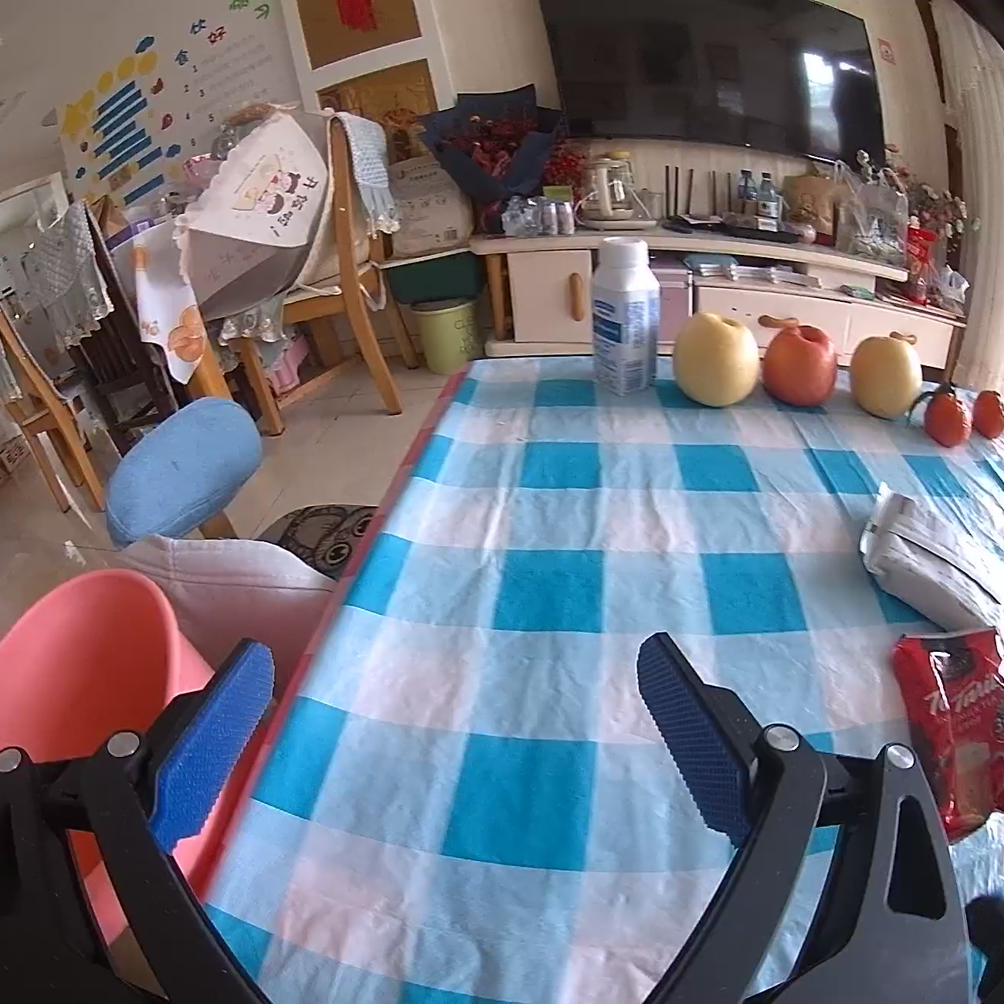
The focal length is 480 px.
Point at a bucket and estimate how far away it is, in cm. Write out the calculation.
Position in the image: (449, 322)
Edge pixels: (420, 340), (477, 331)
Size in the image = √((477 - 420)² + (340 - 331)²) = 58 px
True size ≈ 18.8 cm
Distance = focal length · true size / size in the image = 480 · 18.8 / 58 = 155.6 cm
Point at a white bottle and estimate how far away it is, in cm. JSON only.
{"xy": [625, 287], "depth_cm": 33.0}
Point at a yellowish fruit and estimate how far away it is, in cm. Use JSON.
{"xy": [715, 350], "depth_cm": 32.1}
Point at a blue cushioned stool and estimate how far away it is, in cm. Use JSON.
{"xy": [178, 479], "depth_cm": 49.0}
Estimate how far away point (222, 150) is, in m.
1.10
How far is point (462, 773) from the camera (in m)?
0.17
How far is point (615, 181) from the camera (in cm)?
107.0
